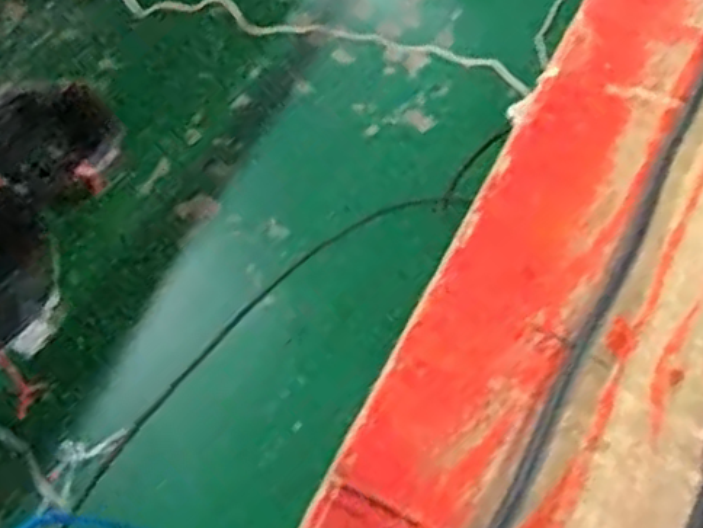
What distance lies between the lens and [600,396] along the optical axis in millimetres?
881

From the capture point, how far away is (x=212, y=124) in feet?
6.551

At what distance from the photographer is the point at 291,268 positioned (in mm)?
1804

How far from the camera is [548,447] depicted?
0.850 m

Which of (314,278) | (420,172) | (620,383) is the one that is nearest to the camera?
(620,383)

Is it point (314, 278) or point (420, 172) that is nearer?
point (314, 278)

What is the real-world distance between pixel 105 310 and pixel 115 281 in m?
0.065

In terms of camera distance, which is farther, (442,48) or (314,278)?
(442,48)

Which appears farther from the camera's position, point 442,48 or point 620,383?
point 442,48

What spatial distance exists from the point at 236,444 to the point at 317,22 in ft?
3.615

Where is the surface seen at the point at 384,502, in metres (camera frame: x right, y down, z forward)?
(0.030, 0.214, 0.828)

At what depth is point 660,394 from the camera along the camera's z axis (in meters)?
0.888

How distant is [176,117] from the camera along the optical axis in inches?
78.81

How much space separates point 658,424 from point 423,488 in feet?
0.778

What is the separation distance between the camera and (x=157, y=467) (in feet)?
5.173

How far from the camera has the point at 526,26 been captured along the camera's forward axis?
2.588 metres

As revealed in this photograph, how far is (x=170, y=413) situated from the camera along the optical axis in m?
1.631

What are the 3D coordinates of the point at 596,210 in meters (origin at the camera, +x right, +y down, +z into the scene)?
(0.278, -0.063, 1.012)

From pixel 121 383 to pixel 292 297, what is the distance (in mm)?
359

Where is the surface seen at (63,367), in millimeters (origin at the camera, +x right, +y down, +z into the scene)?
(-540, 189, 1693)

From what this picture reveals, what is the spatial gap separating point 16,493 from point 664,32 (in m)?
1.315

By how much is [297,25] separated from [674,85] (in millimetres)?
1261

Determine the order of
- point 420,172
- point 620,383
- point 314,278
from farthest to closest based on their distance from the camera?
point 420,172 > point 314,278 > point 620,383
